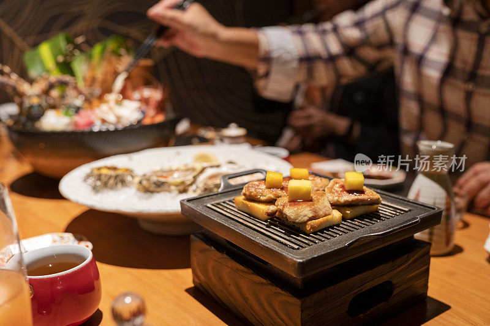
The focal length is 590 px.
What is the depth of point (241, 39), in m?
1.22
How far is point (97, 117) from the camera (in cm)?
101.1
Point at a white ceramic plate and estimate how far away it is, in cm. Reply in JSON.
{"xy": [158, 200], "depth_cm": 73.5}
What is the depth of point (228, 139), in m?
1.07
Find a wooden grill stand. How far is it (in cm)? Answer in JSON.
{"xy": [321, 303], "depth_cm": 51.8}
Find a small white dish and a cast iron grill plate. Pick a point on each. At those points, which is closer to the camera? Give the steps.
Small white dish: pixel (349, 166), depth: about 105.6 cm
Cast iron grill plate: pixel (302, 243), depth: about 51.7 cm
Compare the depths: 51.7 < 105.6
Closer to the camera: cast iron grill plate
